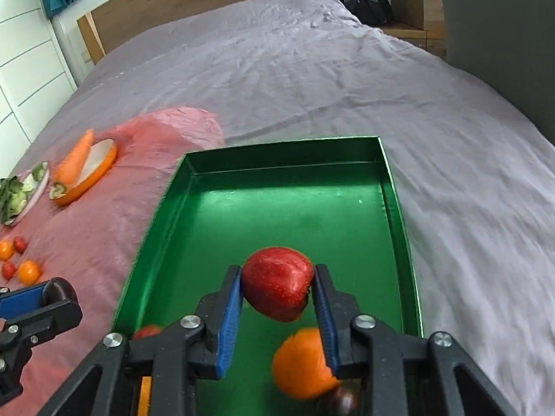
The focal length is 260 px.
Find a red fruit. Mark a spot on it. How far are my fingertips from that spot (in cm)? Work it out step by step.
Where the fingertips would meet: at (278, 276), depth ≈ 12.9 cm
Red fruit: at (276, 274), depth ≈ 10.2 cm
Forward = object depth - fingertip depth = 10.2 - 12.9 = -2.7 cm
Right of the fingertips ≈ -0.1 cm
Down from the fingertips ≈ -0.8 cm
Distance = sqrt(forward^2 + right^2 + down^2) = sqrt((-2.7)^2 + (-0.1)^2 + (-0.8)^2) = 2.8 cm
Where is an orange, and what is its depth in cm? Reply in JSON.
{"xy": [302, 375], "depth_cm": 12.0}
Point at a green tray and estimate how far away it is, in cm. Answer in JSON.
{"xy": [323, 199], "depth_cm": 24.7}
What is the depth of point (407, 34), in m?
1.060
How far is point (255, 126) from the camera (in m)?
0.363
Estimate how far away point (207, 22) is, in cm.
96.6
